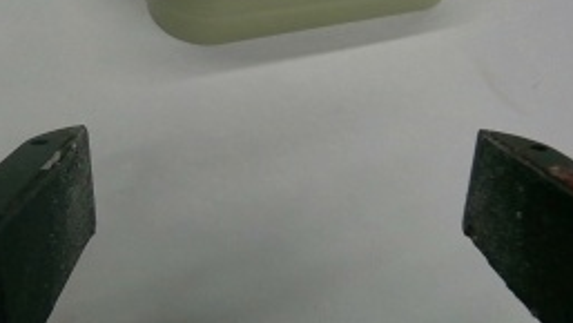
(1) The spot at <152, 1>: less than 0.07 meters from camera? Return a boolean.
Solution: false
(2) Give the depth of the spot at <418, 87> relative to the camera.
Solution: about 0.179 meters
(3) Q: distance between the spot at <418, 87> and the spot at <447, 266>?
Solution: about 0.064 meters
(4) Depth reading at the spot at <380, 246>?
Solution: about 0.148 meters
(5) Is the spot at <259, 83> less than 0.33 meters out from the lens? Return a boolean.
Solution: true
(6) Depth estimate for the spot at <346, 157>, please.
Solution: about 0.159 meters
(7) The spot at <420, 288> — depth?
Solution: about 0.145 meters
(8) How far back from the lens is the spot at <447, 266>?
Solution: about 0.150 meters
